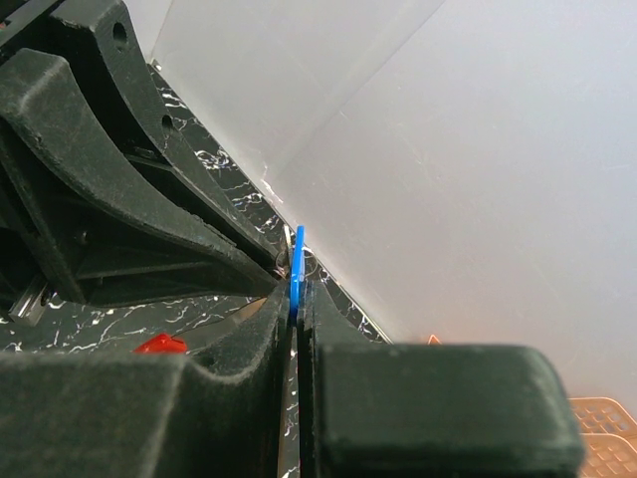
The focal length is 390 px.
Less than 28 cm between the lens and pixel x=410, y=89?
No

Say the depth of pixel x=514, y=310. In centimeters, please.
Pixel x=514, y=310 sits about 68.6 cm away.

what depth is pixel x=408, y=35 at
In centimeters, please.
Close to 62.0 cm.

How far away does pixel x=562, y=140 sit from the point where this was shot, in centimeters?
It's roughly 57.2 cm from the lens.

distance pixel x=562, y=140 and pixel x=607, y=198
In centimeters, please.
Roughly 10.7 cm.

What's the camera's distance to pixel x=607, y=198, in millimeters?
568 mm, roughly.

